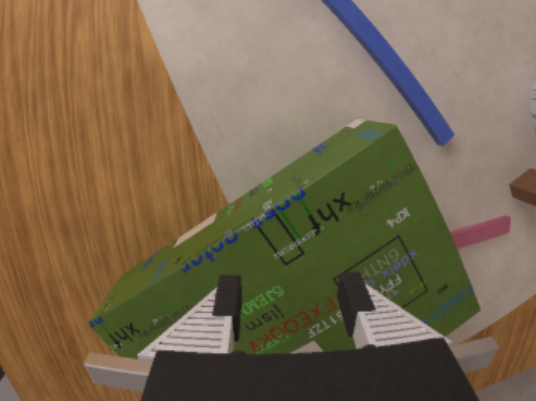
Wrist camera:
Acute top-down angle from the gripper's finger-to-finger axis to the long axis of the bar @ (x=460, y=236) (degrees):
9
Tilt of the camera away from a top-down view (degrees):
16
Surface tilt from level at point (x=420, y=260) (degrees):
0
